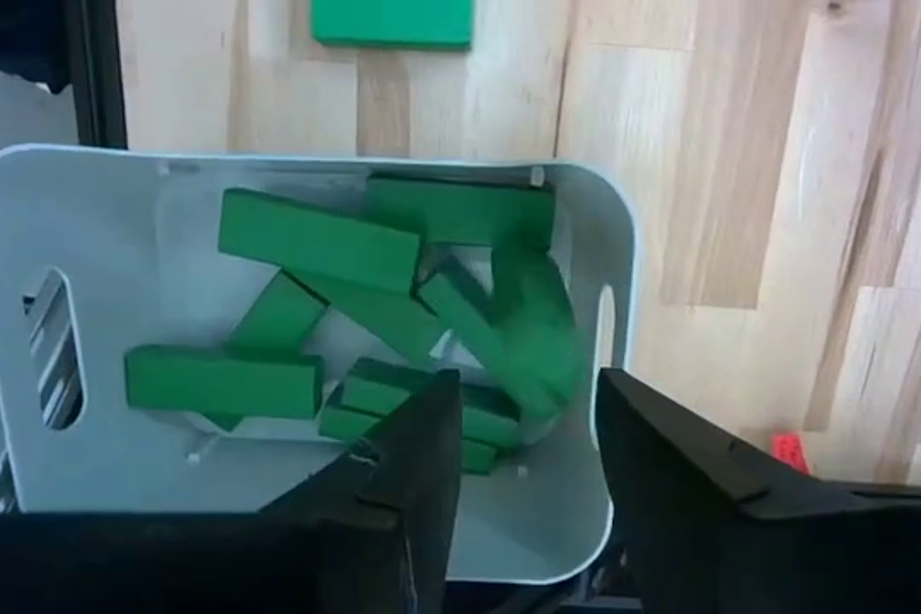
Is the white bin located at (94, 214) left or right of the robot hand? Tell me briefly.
Left, as far as I can tell.

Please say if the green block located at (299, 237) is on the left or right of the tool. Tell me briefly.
Easy: left.

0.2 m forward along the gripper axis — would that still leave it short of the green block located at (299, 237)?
no

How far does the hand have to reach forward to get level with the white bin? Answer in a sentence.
I'd say 0.105 m.

